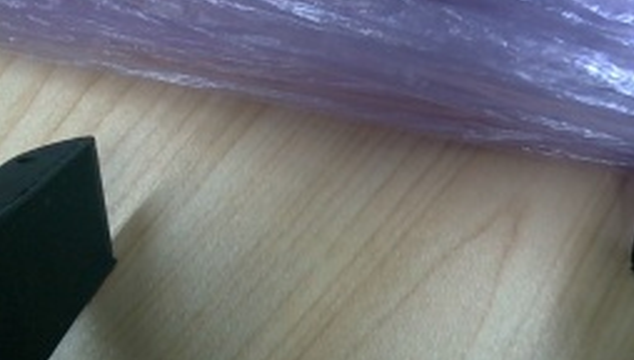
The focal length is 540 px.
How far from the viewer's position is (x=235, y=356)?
0.092 metres

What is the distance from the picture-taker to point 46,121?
0.108 m

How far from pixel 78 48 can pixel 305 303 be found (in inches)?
2.47

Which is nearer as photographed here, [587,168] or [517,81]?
[517,81]

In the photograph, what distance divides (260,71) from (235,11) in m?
0.011

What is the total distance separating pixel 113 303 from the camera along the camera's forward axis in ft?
0.313

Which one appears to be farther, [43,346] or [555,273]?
[555,273]

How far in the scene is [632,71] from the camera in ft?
0.262

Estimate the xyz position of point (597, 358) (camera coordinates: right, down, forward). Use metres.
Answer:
(0.047, 0.030, 0.091)

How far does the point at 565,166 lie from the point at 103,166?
3.51 inches

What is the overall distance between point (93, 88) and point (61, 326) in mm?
52

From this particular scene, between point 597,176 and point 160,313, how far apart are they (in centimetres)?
8.5

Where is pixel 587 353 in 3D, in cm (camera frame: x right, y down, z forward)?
(4.6, 2.9, 9.1)

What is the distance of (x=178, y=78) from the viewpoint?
0.344 ft

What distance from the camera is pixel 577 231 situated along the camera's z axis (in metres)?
0.099

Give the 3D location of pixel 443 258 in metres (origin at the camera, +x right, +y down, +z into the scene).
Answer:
(0.023, 0.014, 0.097)

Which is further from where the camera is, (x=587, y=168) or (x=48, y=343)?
(x=587, y=168)

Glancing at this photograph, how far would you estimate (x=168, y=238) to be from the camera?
3.91 inches

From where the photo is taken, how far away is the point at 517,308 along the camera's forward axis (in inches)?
3.71

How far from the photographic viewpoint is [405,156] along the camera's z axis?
4.12 inches

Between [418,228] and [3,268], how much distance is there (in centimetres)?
6.5
